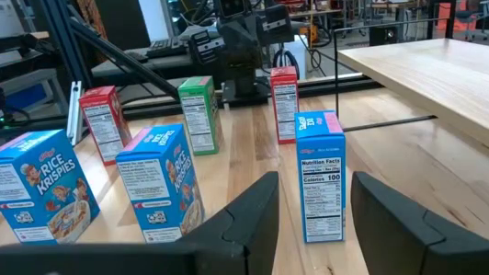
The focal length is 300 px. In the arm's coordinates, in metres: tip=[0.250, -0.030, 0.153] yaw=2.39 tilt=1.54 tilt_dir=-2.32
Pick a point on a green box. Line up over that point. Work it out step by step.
Green box: pixel (196, 89)
Going straight down, the gripper lands: below the image
Error right in the image: about -0.163 m
Error up in the image: about 0.372 m
Image right, in the arm's axes = (cos(yaw), sin(yaw)) = (cos(2.39), sin(2.39)) = (-0.731, 0.683)
Image up, in the arm's axes = (-sin(yaw), cos(yaw)) = (-0.683, -0.731)
Move = error right * image right + error up * image up = -0.163 * (-0.731, 0.683) + 0.372 * (-0.683, -0.731) = (-0.135, -0.383) m
New position = tip + move = (0.250, -0.030) + (-0.135, -0.383) = (0.115, -0.413) m
Distance to move = sqrt((-0.135)^2 + (-0.383)^2) = 0.406 m
Lined up before moving (within 0.02 m)? 0.406 >= 0.02, so no
